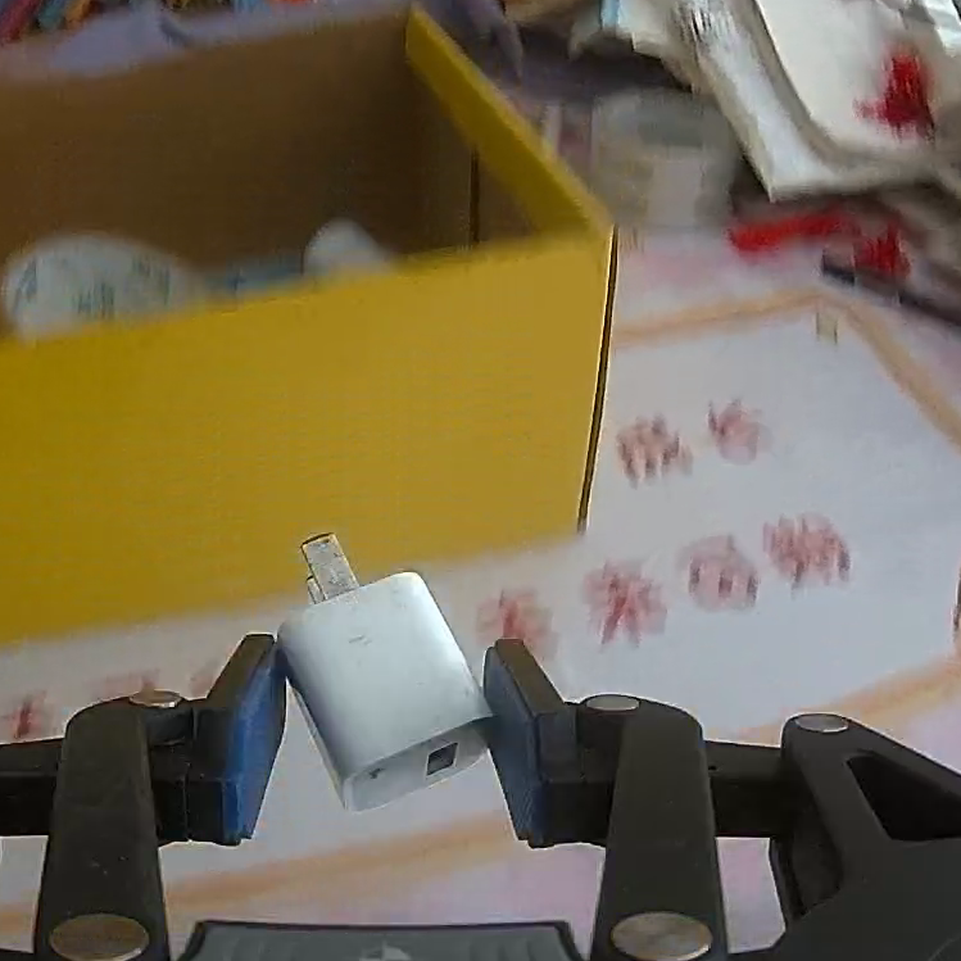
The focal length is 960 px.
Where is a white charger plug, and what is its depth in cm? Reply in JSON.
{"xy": [386, 689], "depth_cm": 12.3}
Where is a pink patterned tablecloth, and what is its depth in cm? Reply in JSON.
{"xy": [771, 477], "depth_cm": 33.5}
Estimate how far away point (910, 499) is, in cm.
32.3
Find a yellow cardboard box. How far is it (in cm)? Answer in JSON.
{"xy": [207, 413], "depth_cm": 24.7}
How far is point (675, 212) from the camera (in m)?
0.458
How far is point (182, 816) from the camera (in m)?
0.092
